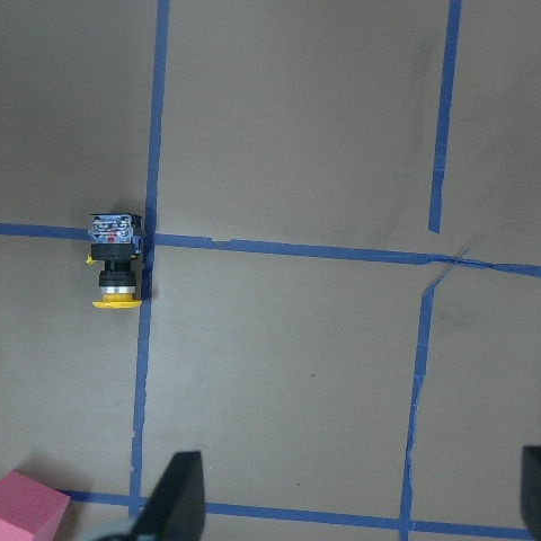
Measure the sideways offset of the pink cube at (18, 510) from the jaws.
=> Best guess: 26.2 centimeters to the left.
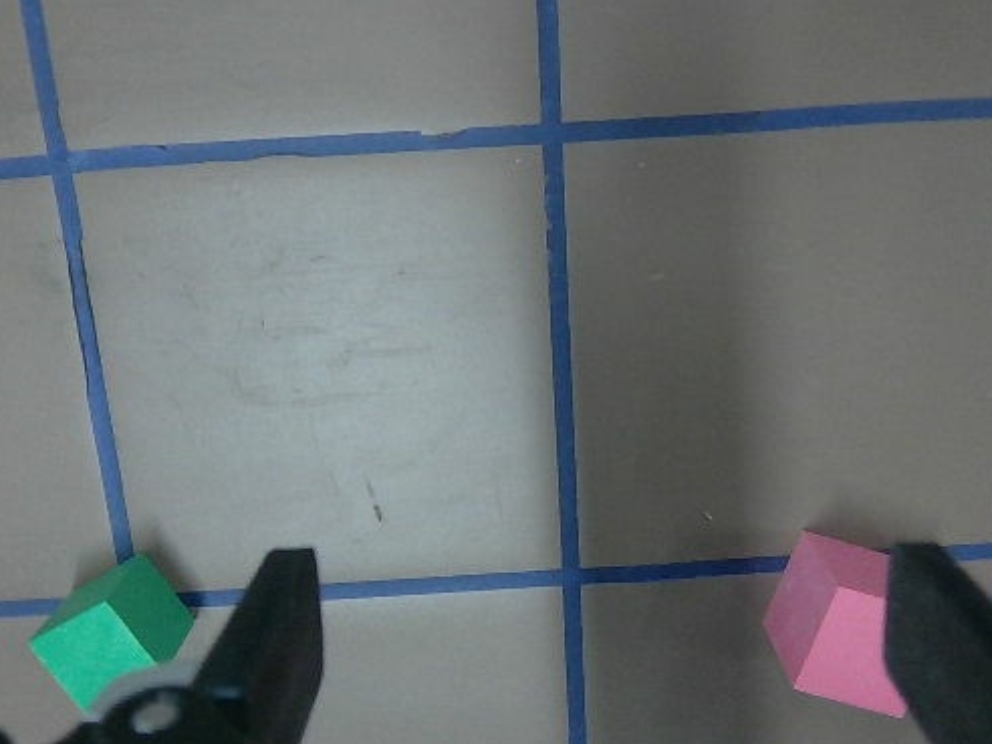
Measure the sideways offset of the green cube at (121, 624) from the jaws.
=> Best guess: 22.1 centimeters to the left.
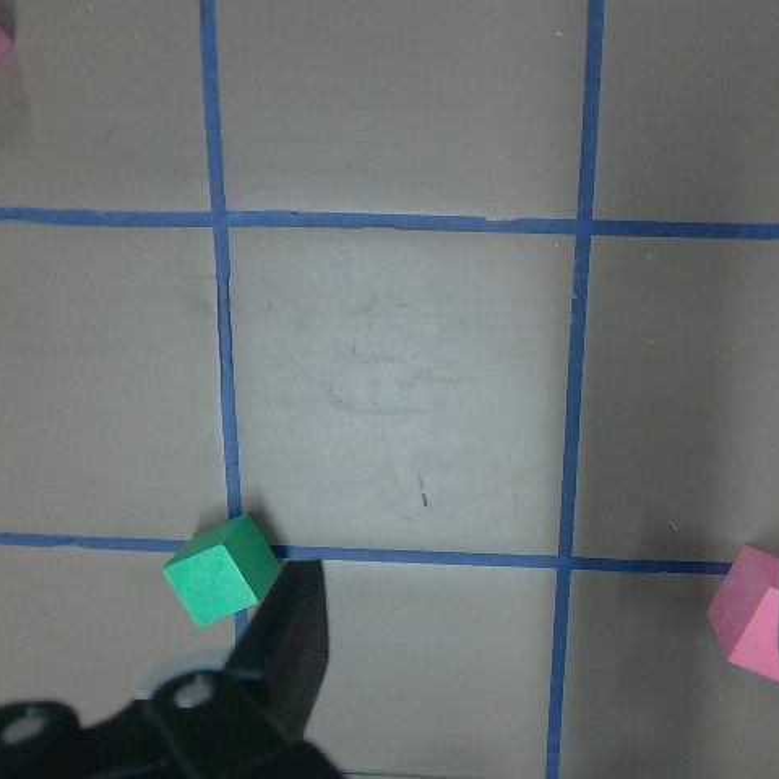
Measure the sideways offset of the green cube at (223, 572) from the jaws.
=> Best guess: 20.3 centimeters to the left.
